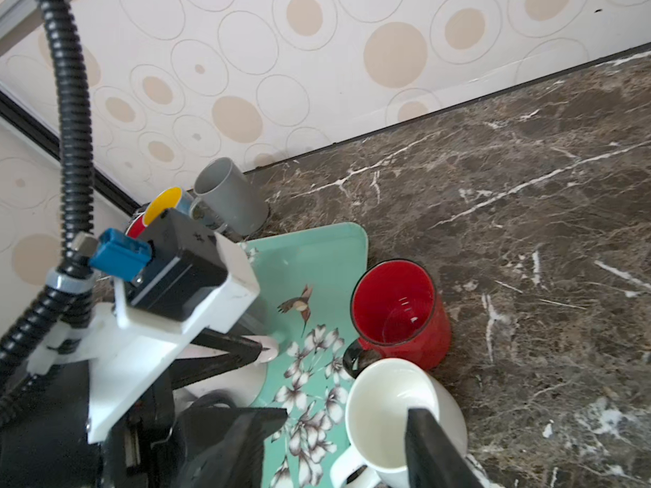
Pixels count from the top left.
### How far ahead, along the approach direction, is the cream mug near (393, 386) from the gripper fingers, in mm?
approx. 158 mm

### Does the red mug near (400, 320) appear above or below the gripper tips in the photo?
above

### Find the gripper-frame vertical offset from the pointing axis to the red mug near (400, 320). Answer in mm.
down 193 mm

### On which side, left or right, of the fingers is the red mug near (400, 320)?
right

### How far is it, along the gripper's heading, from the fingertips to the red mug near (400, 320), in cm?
approx. 27.0 cm

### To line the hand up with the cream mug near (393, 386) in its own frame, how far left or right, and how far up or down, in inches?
right 2.0 in, then down 6.6 in

